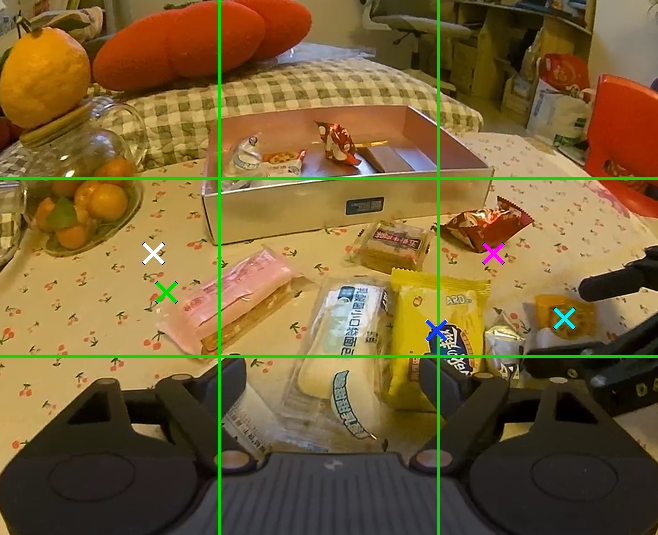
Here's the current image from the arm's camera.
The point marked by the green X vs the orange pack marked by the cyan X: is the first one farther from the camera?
Yes.
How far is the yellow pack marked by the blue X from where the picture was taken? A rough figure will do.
18 centimeters.
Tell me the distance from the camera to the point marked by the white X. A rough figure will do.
27 centimeters.
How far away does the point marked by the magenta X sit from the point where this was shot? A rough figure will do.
26 centimeters.
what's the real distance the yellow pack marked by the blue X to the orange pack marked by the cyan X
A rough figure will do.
9 centimeters.
